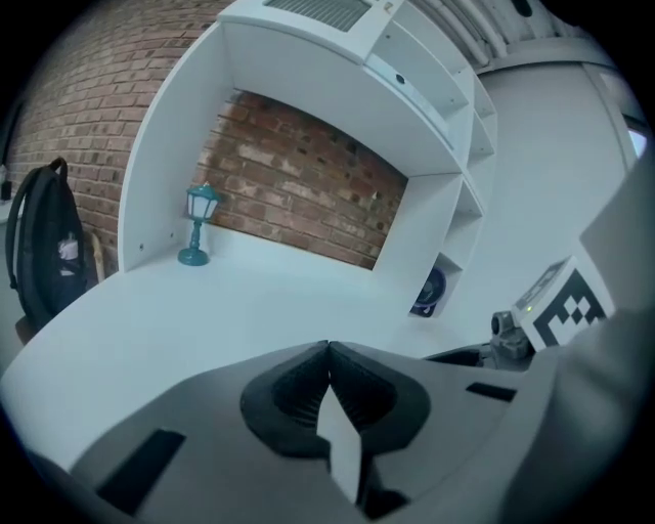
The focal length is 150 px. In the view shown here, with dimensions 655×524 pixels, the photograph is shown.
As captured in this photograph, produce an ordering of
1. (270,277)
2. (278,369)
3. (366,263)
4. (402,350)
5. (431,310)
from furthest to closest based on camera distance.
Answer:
(366,263)
(431,310)
(270,277)
(402,350)
(278,369)

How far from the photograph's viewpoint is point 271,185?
48.1cm

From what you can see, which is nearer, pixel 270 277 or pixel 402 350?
pixel 402 350

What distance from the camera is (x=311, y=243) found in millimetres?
605

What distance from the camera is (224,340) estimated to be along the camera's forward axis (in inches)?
6.99

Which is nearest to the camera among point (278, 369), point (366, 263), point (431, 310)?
point (278, 369)

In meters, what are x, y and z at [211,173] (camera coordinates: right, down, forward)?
(-0.378, -0.289, 0.393)

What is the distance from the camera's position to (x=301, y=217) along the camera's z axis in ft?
1.823

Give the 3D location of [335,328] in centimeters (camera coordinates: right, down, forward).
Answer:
(1.6, 13.8, 30.9)

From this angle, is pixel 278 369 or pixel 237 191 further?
pixel 237 191

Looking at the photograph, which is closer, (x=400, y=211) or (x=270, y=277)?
(x=270, y=277)

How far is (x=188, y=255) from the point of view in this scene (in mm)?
295

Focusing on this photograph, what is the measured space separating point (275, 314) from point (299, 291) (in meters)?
0.132

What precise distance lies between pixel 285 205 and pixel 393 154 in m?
0.423

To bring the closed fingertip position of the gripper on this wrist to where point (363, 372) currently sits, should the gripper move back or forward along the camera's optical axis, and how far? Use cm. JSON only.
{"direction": "back", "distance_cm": 4.2}

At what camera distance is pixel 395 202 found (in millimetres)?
683

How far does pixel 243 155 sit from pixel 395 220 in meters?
0.606

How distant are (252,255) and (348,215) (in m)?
0.401

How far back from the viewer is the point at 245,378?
5.5 centimetres

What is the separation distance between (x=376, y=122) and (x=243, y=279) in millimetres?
546

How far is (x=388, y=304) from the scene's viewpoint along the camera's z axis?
529 mm

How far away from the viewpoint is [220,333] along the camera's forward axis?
185 mm

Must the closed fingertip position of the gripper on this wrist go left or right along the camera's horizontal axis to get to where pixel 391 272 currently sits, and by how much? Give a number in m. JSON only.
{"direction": "right", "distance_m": 0.229}

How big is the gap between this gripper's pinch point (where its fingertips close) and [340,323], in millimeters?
237

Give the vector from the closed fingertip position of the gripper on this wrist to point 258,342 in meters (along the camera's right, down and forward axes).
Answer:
(-0.110, 0.065, 0.092)

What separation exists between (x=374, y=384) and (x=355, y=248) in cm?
64.7

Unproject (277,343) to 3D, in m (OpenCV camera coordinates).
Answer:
(-0.076, 0.125, 0.215)
